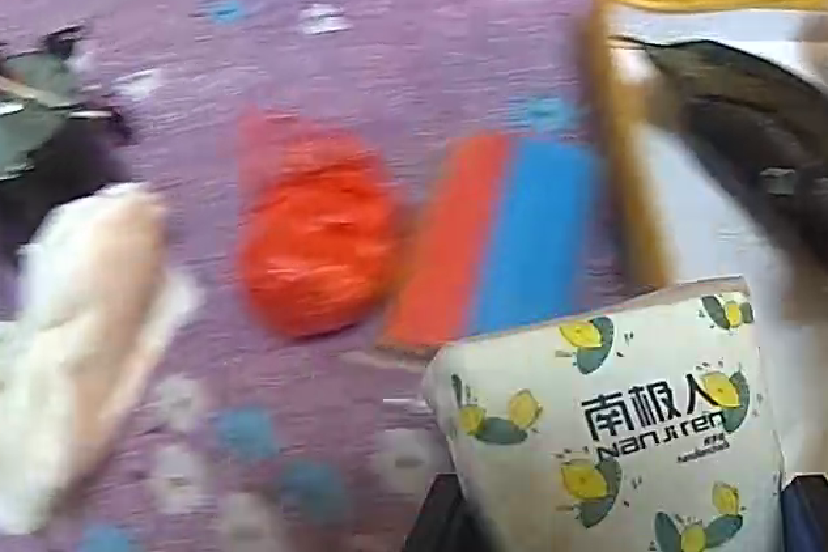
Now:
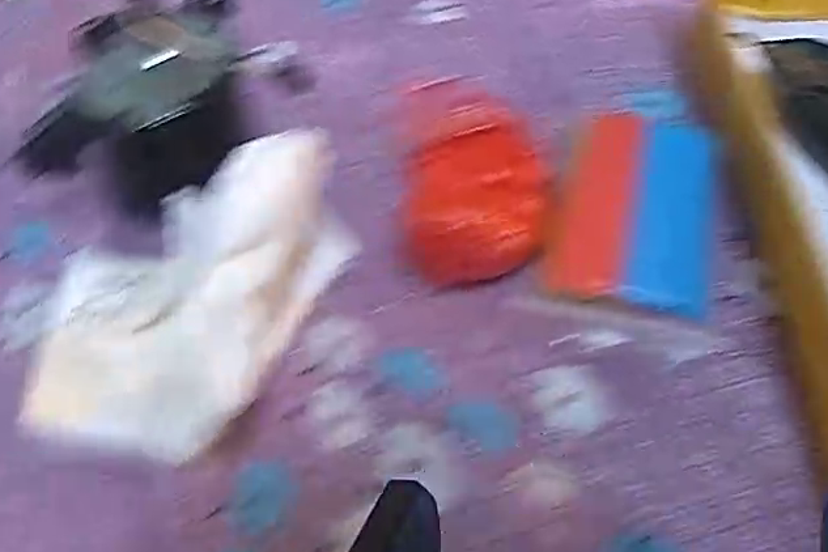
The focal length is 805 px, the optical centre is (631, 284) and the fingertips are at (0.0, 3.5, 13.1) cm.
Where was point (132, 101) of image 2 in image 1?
out of view
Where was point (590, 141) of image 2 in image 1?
[454, 169]
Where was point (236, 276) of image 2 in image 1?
[51, 349]
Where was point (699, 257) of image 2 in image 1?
[560, 301]
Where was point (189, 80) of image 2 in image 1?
[33, 132]
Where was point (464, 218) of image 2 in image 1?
[296, 271]
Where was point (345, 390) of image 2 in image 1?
[187, 452]
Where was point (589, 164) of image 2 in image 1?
[448, 196]
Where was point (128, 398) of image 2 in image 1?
out of view
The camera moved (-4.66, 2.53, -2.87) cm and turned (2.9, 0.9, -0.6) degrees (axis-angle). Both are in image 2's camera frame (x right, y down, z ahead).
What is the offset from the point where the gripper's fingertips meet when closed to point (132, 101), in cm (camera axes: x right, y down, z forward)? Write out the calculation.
In image 1: out of view, so can't triangulate
Depth ≈ 21.2 cm
Right of the camera ≈ -15.6 cm
Down from the camera ≈ -5.7 cm
Offset = (right, down, depth) - fingertips = (-15.6, -5.7, 21.2) - (0.0, 3.5, 13.1) = (-15.6, -9.2, 8.1) cm
If I closed now, would that point be between the fingertips? no
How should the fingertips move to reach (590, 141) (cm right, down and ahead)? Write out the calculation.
In image 1: (454, 169)
Lens distortion: small
Corrected for the turn = (454, 169) rotated by (-2.9, -0.9, 0.6) degrees = (443, 208)
Disparity in x = 443 - 590 = -147 px
Pixels from centre = 443 - 631 = -188 px
Depth = (focal length * move right - pixels from centre * move ahead) / disparity = (805 * (-4.66) - (-188) * (-2.87)) / (-147) = (-3751.3 - 539.56) / (-147) = -4290.86 / (-147) = 29.2 cm
Right of the camera = (x - centre x) * depth / focal length = (590 - 631) * 29.2 / 805 = -1.5 cm
Down from the camera = (y - centre y) * depth / focal length = (141 - 284) * 29.2 / 805 = -5.2 cm
Offset = (right, down, depth) - fingertips = (-1.5, -5.2, 29.2) - (0.0, 3.5, 13.1) = (-1.5, -8.7, 16.1) cm
If I closed now, would that point be between the fingertips? no
